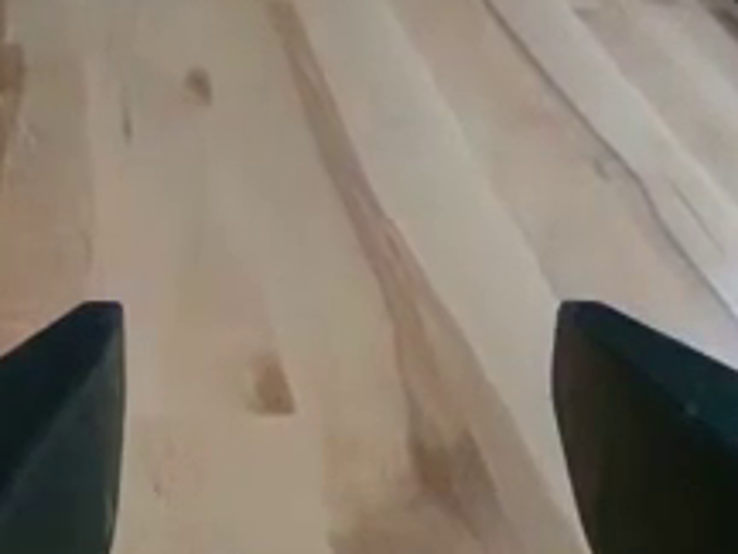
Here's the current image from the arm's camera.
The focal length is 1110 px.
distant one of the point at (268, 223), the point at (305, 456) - The point at (268, 223).
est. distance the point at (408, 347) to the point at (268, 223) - 6.0 centimetres.
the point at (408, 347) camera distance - 30.8 centimetres.
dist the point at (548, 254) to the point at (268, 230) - 8.8 centimetres.
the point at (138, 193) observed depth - 33.3 centimetres.
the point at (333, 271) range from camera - 32.5 centimetres.
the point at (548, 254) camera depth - 35.4 centimetres.
